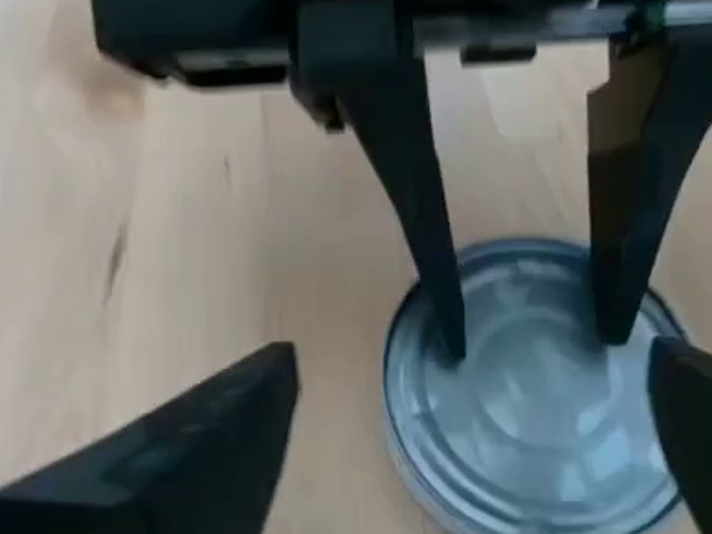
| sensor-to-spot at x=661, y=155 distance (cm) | 13.5 |
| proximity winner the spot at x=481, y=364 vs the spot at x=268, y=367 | spot at x=268, y=367 |
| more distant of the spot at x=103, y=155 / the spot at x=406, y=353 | spot at x=103, y=155 |
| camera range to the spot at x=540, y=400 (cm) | 14.5 |
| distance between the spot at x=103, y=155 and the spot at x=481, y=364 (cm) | 16.5 |
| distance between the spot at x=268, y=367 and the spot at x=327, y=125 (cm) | 9.5 |
